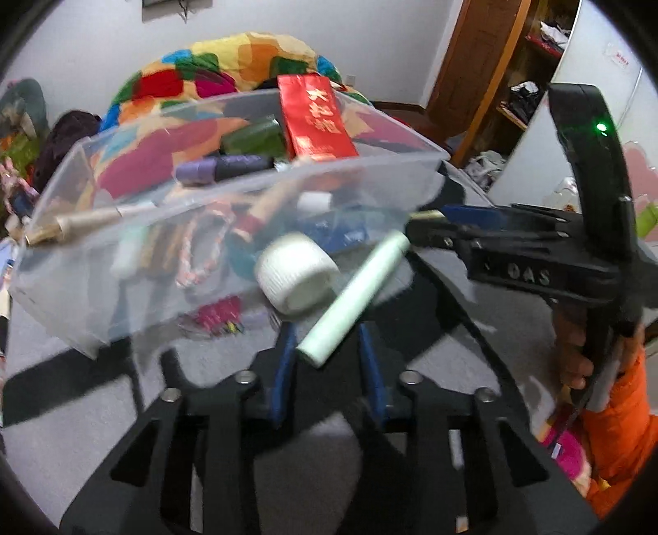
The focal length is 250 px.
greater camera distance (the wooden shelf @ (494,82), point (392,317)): the wooden shelf @ (494,82)
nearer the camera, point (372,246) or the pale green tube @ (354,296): the pale green tube @ (354,296)
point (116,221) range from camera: 8.0 cm
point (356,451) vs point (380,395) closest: point (380,395)
